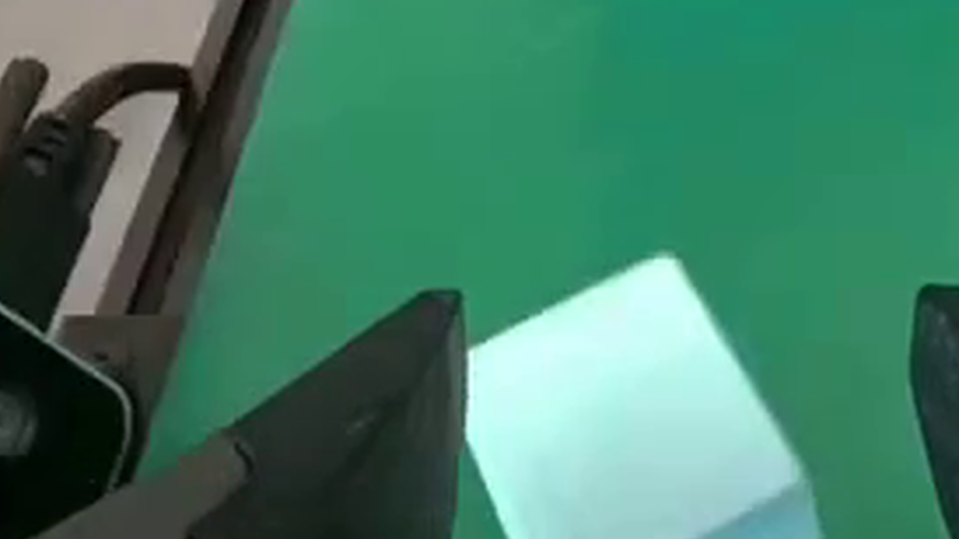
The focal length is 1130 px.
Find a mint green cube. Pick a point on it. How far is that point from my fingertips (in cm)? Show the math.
Where the fingertips would meet: at (685, 330), depth ≈ 10.9 cm
Mint green cube: at (642, 467), depth ≈ 11.5 cm
Forward = object depth - fingertip depth = 11.5 - 10.9 = 0.6 cm
Right of the fingertips ≈ -0.4 cm
Down from the fingertips ≈ 1.5 cm
Straight-line distance = sqrt(forward^2 + right^2 + down^2) = sqrt(0.6^2 + (-0.4)^2 + 1.5^2) = 1.7 cm
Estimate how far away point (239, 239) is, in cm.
18.3
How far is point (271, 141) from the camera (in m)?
0.195
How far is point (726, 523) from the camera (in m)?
0.110
